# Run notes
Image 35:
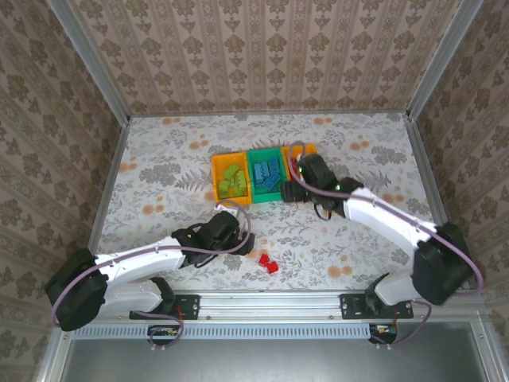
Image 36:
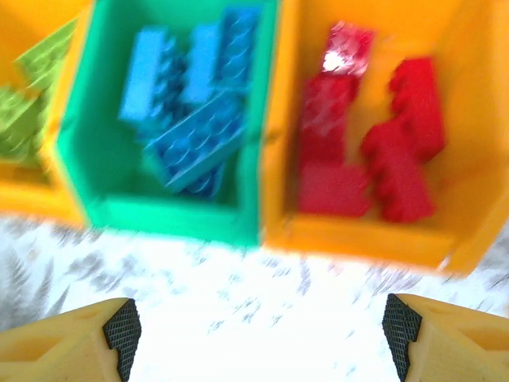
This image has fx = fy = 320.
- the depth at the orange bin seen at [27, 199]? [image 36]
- 22.4 cm
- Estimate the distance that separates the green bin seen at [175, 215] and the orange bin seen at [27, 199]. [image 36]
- 11.3 cm
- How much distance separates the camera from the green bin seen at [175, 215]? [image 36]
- 20.1 cm
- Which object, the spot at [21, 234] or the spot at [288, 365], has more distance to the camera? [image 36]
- the spot at [21, 234]
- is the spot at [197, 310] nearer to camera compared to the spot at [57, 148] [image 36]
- no
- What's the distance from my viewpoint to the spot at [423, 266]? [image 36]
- 18.0 cm
